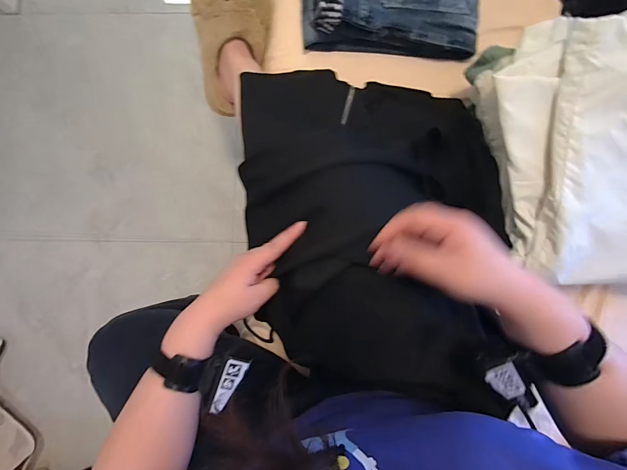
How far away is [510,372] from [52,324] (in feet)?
3.999

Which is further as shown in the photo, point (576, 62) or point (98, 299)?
point (98, 299)

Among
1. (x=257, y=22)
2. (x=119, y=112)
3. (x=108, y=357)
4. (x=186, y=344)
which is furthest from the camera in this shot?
(x=119, y=112)

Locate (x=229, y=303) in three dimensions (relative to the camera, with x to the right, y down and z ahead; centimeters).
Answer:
(-9.7, 7.9, 37.0)

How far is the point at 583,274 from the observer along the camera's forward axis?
1.431 ft

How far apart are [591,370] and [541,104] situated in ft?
1.060

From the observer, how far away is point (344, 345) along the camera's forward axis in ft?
1.286

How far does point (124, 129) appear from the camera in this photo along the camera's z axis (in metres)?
1.116

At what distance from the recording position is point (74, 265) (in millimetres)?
1032

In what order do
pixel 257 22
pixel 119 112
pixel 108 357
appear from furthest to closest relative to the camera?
pixel 119 112 > pixel 257 22 > pixel 108 357

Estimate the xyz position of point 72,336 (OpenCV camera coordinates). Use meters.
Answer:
(-0.732, 0.309, 0.975)

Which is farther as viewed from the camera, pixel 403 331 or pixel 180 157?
pixel 180 157

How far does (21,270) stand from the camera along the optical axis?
1045 millimetres

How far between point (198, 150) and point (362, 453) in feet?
3.353

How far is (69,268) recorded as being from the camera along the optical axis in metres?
1.032

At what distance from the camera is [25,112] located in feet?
3.659

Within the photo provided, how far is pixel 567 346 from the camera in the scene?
0.876 feet

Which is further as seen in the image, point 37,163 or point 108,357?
point 37,163

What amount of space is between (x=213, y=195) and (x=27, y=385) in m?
0.799

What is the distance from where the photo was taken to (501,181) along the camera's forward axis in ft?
1.513

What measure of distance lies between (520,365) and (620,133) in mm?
330

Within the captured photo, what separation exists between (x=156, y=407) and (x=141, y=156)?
39.30 inches

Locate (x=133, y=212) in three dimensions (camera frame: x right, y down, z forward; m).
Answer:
(-0.612, -0.076, 1.089)
